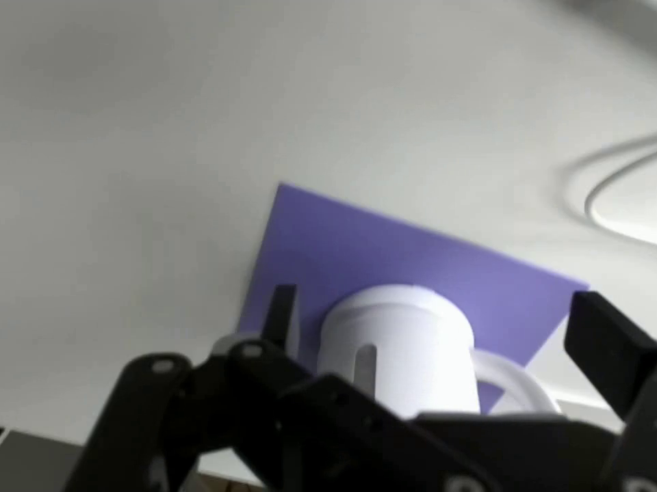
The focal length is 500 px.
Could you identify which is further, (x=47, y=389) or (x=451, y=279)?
(x=47, y=389)

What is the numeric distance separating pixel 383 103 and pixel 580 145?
0.14 m

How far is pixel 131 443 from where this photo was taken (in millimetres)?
85

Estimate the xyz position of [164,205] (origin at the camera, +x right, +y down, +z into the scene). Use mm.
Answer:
(-132, -33, 411)

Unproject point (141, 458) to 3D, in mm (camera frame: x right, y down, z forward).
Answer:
(-30, 35, 82)

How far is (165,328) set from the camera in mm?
491

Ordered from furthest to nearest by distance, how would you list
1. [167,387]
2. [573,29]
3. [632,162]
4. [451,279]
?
[451,279]
[632,162]
[573,29]
[167,387]

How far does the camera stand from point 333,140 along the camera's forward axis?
1.176ft

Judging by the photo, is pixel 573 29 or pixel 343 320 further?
pixel 343 320

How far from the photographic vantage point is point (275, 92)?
0.34m

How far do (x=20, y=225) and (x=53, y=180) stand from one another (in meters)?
0.07

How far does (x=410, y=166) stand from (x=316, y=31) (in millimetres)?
111

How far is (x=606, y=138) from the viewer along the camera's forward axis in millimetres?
330

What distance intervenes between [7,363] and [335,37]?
49.8cm

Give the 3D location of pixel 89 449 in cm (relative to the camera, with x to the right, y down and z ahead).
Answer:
(-4.0, 3.4, 8.4)

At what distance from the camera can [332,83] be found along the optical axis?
1.102ft

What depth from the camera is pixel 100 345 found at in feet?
1.70

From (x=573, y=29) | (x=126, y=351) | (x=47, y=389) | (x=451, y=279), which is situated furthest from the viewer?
(x=47, y=389)

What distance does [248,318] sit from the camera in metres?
0.47

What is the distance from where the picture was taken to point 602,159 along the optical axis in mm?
339

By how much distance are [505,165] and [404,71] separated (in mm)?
98

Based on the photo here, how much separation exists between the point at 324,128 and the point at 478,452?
0.967ft

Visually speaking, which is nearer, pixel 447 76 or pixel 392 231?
pixel 447 76
